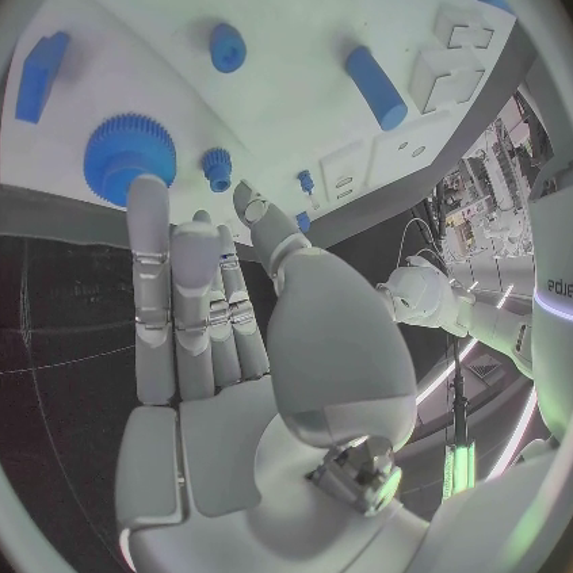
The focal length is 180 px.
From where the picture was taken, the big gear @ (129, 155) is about six centimetres away.
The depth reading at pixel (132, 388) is forty-five centimetres.
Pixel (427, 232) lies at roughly sixty-two centimetres from the camera.
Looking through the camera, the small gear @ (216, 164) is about eleven centimetres away.
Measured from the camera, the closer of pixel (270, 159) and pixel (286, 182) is pixel (270, 159).
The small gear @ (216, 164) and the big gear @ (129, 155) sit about six centimetres from each other.
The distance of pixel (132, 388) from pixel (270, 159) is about seventy centimetres.
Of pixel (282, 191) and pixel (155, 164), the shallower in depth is pixel (155, 164).
